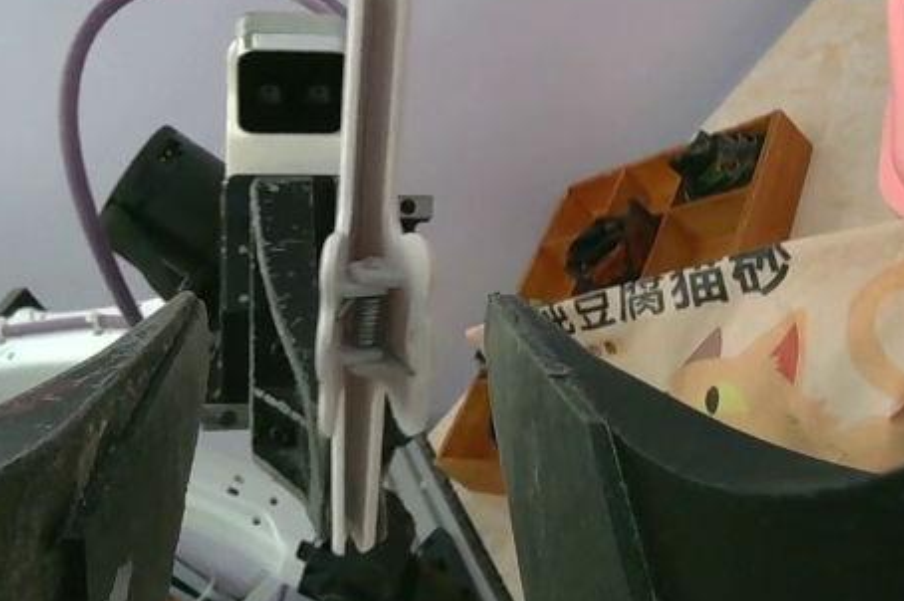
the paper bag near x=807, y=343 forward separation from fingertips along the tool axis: 98 mm.
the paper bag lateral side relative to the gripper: Right.
